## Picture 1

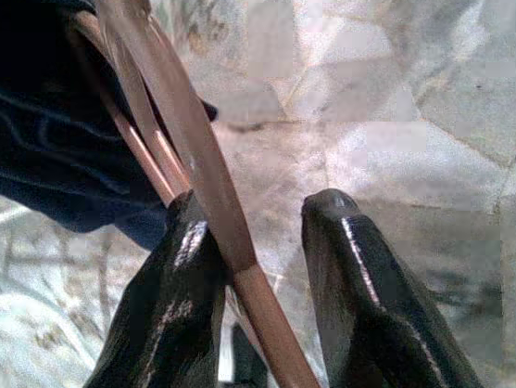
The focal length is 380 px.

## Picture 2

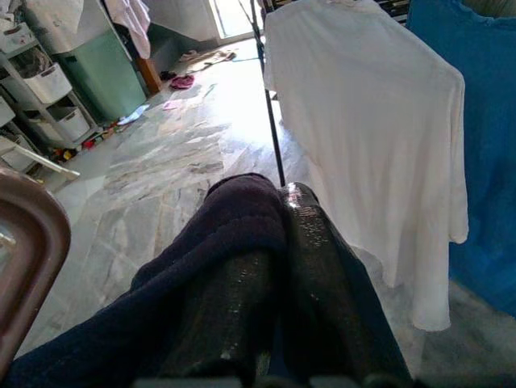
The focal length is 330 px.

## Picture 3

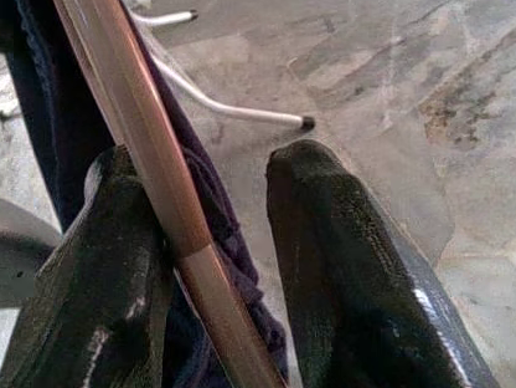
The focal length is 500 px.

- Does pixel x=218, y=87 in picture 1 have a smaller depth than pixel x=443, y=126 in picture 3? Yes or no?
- yes
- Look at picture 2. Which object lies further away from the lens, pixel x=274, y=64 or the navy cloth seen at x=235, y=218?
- pixel x=274, y=64
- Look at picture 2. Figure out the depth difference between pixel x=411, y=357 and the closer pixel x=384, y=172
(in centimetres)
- 21.9 cm
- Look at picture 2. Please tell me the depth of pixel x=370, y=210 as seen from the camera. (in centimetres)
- 71.3 cm
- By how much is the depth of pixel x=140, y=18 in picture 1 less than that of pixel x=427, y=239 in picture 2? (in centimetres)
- 52.0 cm
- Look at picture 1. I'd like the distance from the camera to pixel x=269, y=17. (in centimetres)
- 86.6 cm
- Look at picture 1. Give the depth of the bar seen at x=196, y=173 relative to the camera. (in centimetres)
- 7.1 cm
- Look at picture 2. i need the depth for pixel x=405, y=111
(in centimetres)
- 51.2 cm
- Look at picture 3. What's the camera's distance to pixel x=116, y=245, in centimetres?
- 6.7 cm
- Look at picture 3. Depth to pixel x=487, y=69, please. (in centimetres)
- 115.3 cm
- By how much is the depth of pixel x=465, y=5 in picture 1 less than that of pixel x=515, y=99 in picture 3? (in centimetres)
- 38.1 cm
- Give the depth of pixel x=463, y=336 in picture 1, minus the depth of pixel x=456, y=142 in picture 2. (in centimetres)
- 17.7 cm
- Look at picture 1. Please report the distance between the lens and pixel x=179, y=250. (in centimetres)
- 6.7 cm
